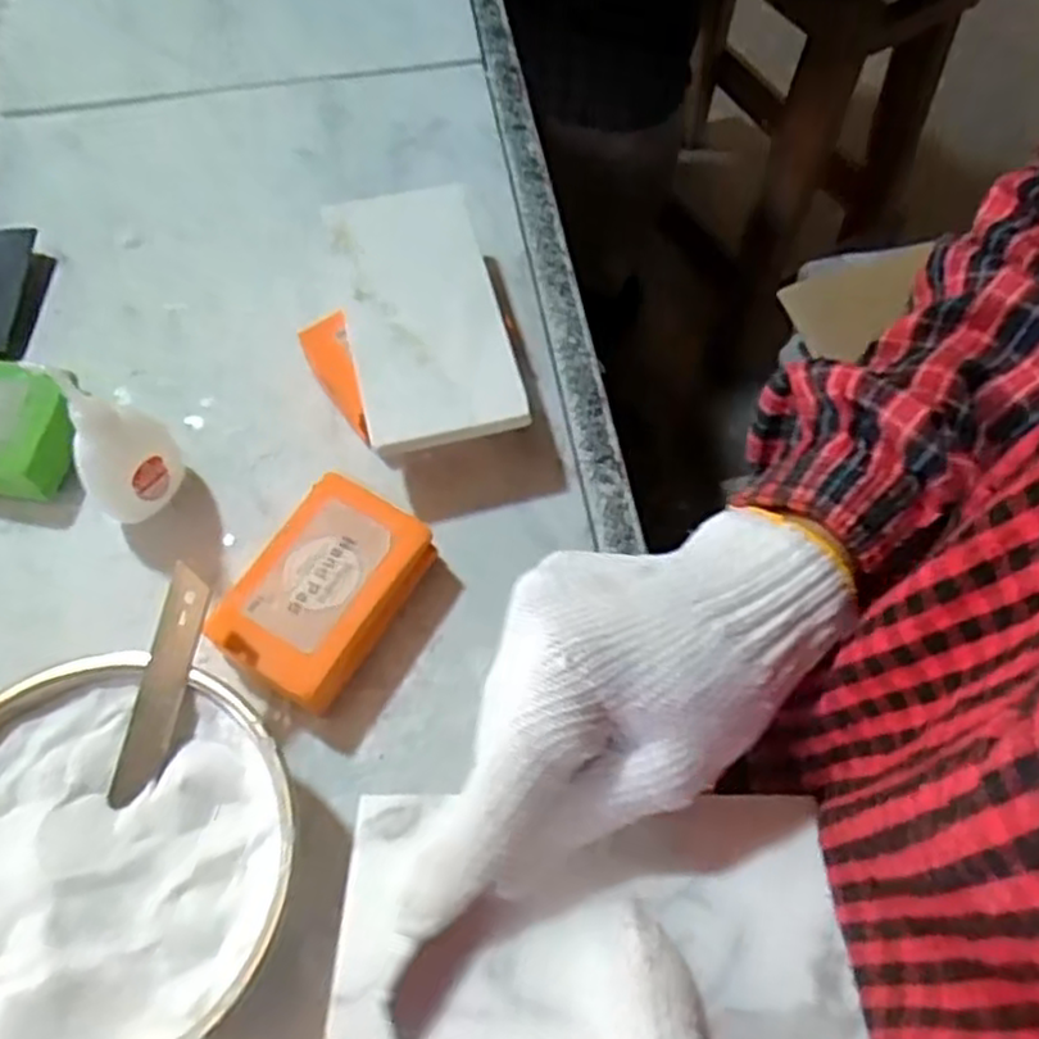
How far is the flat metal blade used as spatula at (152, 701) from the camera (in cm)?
34.7
